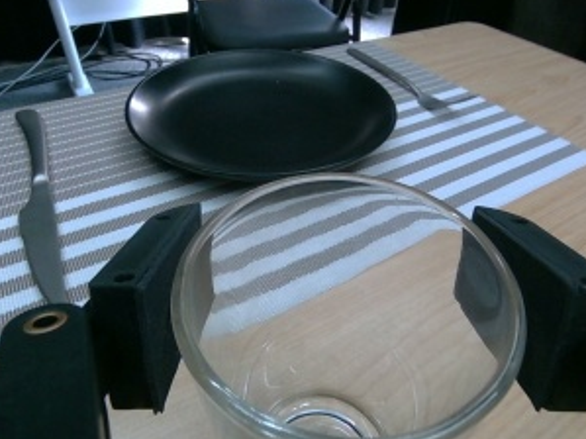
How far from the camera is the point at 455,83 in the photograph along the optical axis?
0.448 metres

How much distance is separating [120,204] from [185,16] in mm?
1989

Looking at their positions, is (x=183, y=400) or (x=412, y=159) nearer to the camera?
(x=183, y=400)

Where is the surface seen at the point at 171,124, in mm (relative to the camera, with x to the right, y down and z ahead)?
(-97, -76, 341)

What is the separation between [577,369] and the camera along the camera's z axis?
0.073 m

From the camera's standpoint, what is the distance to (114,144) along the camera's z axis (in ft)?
1.101

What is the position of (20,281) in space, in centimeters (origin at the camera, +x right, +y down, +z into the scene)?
(-15.0, 3.4, 23.3)

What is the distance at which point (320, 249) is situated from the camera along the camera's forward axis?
0.375ft

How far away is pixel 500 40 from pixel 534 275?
0.581 meters

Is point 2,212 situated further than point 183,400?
Yes

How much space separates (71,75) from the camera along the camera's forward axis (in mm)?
1701

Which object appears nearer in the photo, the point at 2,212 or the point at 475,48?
the point at 2,212

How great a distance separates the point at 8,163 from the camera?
0.312 meters

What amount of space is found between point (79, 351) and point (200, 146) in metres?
0.274

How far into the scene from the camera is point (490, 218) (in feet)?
0.307

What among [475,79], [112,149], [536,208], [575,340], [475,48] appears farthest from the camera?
[475,48]

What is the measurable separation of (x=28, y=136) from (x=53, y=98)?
4.883 ft

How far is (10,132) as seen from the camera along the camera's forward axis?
342mm

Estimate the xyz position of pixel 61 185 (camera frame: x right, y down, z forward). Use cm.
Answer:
(-16.0, -2.4, 29.5)

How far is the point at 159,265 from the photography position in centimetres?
7.7

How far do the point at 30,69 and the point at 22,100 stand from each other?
26.7cm

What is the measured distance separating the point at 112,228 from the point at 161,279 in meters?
0.208

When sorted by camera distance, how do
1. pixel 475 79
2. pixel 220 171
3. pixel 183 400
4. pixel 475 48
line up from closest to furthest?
pixel 183 400, pixel 220 171, pixel 475 79, pixel 475 48
